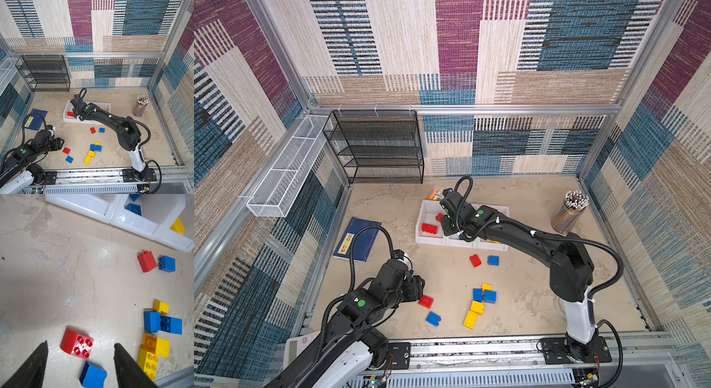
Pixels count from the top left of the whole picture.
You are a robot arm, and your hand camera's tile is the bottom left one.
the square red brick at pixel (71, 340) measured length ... 51 millimetres
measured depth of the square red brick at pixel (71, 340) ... 178 millimetres
